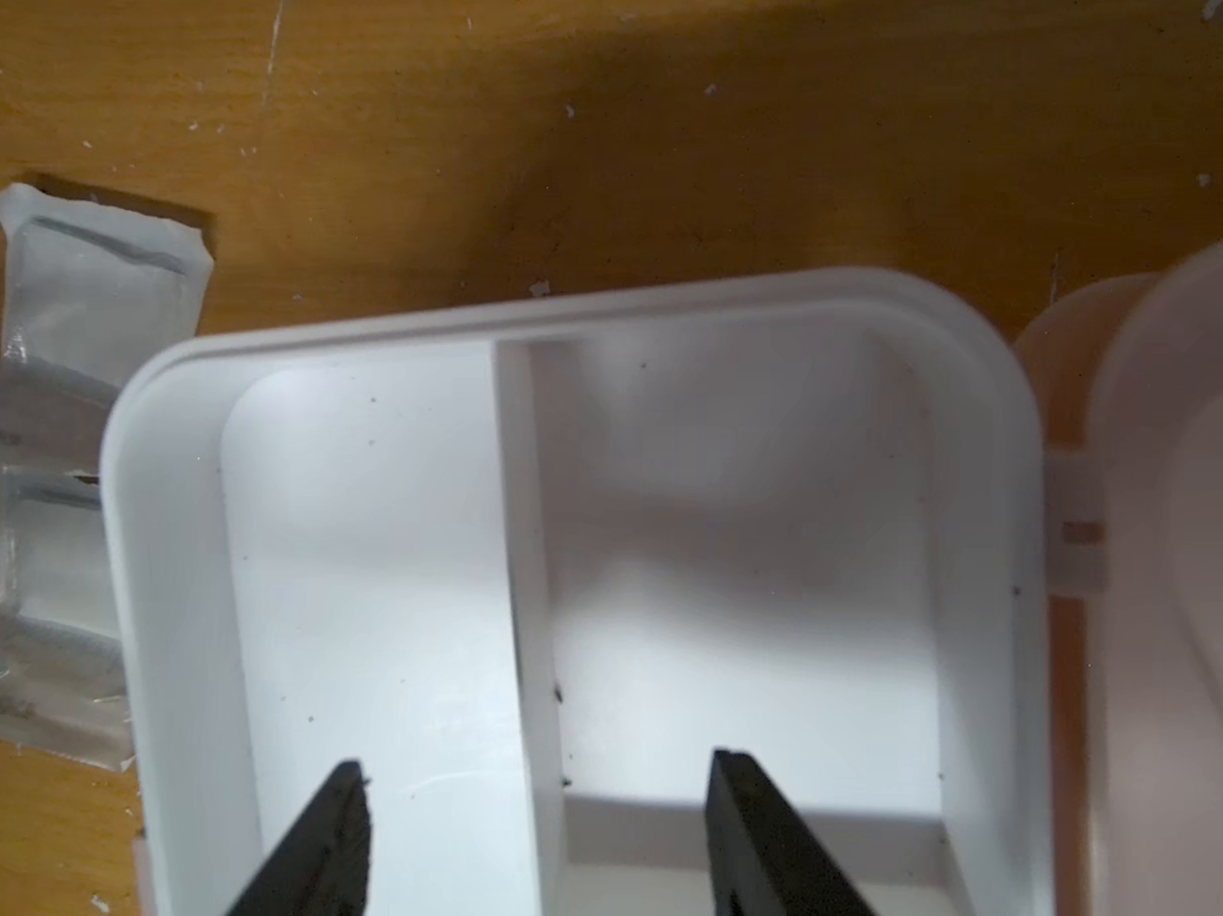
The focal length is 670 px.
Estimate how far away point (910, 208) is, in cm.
21.0
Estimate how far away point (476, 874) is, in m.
0.14
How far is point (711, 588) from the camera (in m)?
0.13
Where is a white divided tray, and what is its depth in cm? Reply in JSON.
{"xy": [525, 549], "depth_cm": 13.0}
